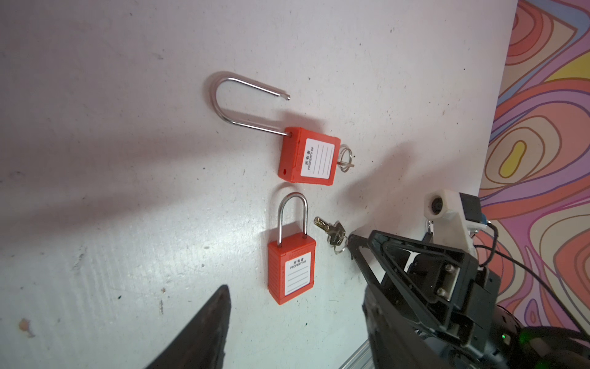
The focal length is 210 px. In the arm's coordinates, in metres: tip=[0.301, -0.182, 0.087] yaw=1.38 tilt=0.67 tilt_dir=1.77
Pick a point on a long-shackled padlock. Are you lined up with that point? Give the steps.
Long-shackled padlock: at (308, 156)
Where the gripper would land, going straight down: (233, 234)
Offset right in the image ≈ 0.055 m
Offset up in the image ≈ 0.053 m
Image right, in the arm's axes = (cos(yaw), sin(yaw)) = (cos(1.38), sin(1.38)) = (0.190, 0.982)
Image up, in the arm's axes = (-sin(yaw), cos(yaw)) = (-0.982, 0.190)
Move = offset right × image right + offset up × image up = 0.055 × (0.190, 0.982) + 0.053 × (-0.982, 0.190) = (-0.042, 0.064) m
Target = tip + move = (0.301, -0.182) + (-0.042, 0.064) = (0.259, -0.118) m
Length of the move = √((-0.042)² + 0.064²) = 0.077 m
Lined up (within 0.02 m)? 0.077 ≥ 0.02, so no
